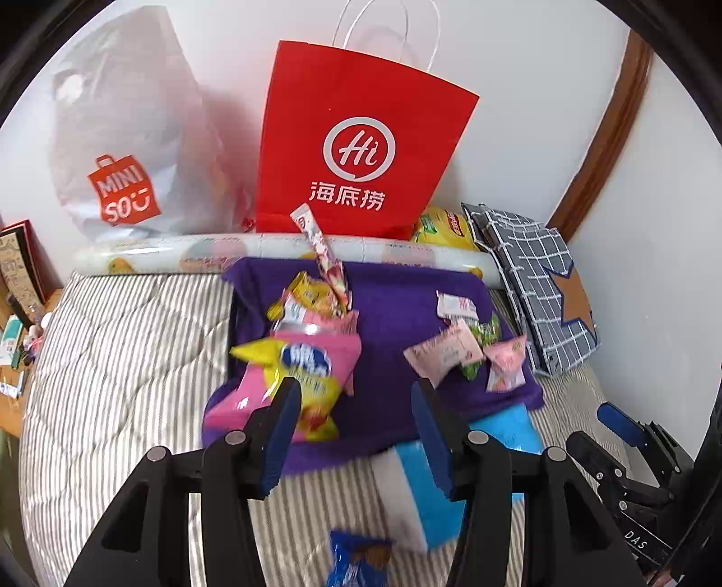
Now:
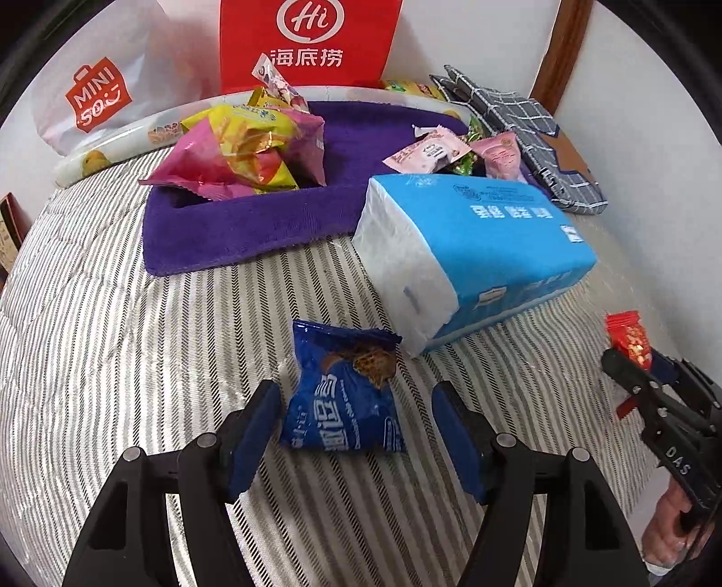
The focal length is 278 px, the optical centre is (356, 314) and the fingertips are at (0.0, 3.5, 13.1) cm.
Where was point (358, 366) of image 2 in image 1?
[369, 560]
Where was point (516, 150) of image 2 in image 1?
[521, 351]
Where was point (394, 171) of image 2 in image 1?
[412, 371]
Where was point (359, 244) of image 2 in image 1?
[376, 468]
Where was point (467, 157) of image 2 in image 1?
[477, 362]
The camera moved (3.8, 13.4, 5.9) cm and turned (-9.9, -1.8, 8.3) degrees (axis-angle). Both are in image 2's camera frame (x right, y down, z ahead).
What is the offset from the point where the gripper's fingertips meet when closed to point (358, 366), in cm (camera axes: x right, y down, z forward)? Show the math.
In image 1: (369, 560)
Lens distortion: too large to triangulate
Estimated depth ≈ 12.5 cm
Right of the camera = (x - centre x) × depth / focal length = (358 - 356) × 12.5 / 278 = 0.1 cm
Down from the camera = (y - centre y) × depth / focal length = (366 - 314) × 12.5 / 278 = 2.3 cm
From the fingertips = (right, down, depth) - fingertips = (0.1, 2.3, 12.5) - (0.0, 3.5, 13.1) = (0.1, -1.2, -0.6) cm
Would closing now pinch that exact spot? maybe
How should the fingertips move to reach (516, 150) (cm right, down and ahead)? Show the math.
In image 1: (521, 351)
Lens distortion: too large to triangulate
Estimated depth ≈ 20.8 cm
Right of the camera ≈ 15.9 cm
Down from the camera ≈ -16.4 cm
From the fingertips = (right, down, depth) - fingertips = (15.9, -16.4, 20.8) - (0.0, 3.5, 13.1) = (15.9, -19.9, 7.7) cm
Would closing now pinch that exact spot? no
